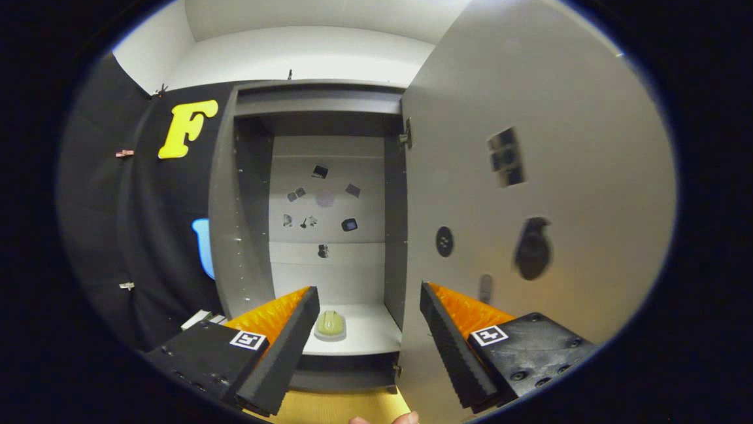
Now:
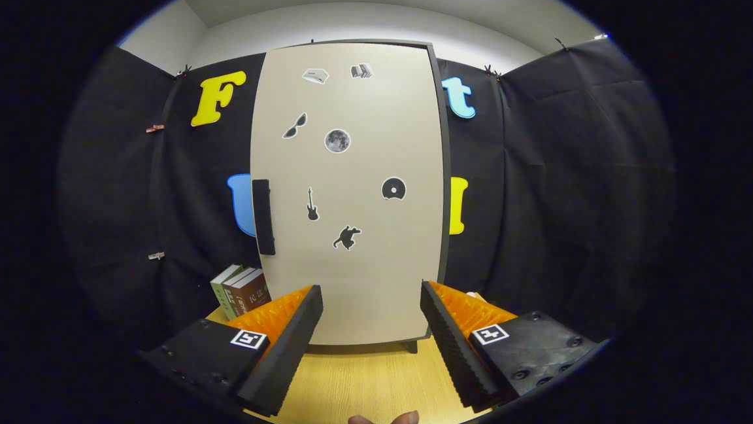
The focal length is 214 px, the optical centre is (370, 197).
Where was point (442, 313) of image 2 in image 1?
on the gripper
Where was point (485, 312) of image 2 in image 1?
on the gripper
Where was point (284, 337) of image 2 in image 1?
on the gripper
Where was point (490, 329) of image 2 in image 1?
on the gripper
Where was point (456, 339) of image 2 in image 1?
on the gripper
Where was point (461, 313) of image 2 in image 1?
on the gripper
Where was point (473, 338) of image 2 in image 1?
on the gripper
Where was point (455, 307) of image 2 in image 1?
on the gripper
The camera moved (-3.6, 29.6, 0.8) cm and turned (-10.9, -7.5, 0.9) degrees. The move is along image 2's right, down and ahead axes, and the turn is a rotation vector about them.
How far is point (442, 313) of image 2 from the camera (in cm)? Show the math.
In image 1: it moves with the camera, so can't triangulate
Depth ≈ 8.9 cm
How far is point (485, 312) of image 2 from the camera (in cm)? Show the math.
In image 1: it moves with the camera, so can't triangulate
Depth ≈ 8.1 cm
